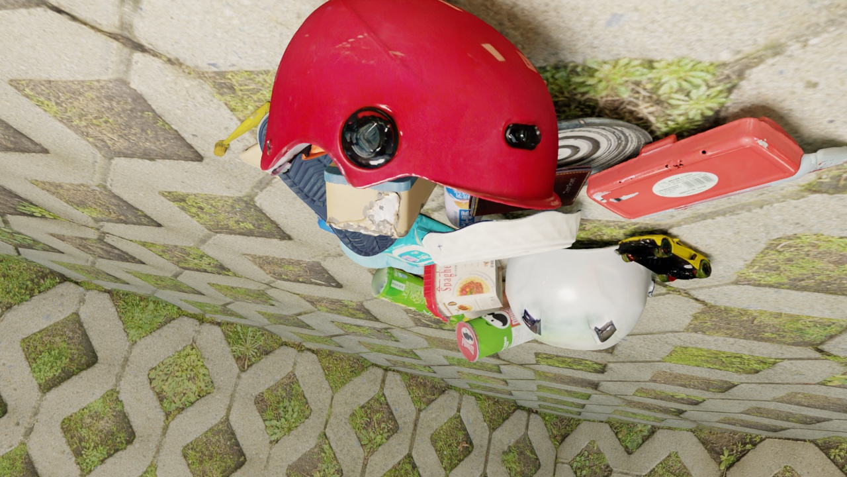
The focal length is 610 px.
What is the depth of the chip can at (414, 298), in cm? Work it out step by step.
Edges: (371, 283), (464, 315)
True size parallel to the image plane ≈ 20.6 cm
Size in the image = √((464 - 371)² + (315 - 283)²) = 98 px
Depth = focal length · true size / size in the image = 610 · 20.6 / 98 = 128.2 cm
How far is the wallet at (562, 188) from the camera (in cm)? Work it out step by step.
Edges: (470, 198), (584, 184)
True size parallel to the image plane ≈ 12.4 cm
Size in the image = √((584 - 470)² + (198 - 184)²) = 115 px
Depth = focal length · true size / size in the image = 610 · 12.4 / 115 = 65.8 cm
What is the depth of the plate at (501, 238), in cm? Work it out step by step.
Edges: (423, 248), (579, 223)
True size parallel to the image plane ≈ 20.4 cm
Size in the image = √((579 - 423)² + (248 - 223)²) = 158 px
Depth = focal length · true size / size in the image = 610 · 20.4 / 158 = 78.8 cm
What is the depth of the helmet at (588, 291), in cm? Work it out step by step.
Edges: (505, 288), (653, 288)
True size parallel to the image plane ≈ 23.0 cm
Size in the image = 653 - 505 = 148 px
Depth = focal length · true size / size in the image = 610 · 23.0 / 148 = 94.8 cm
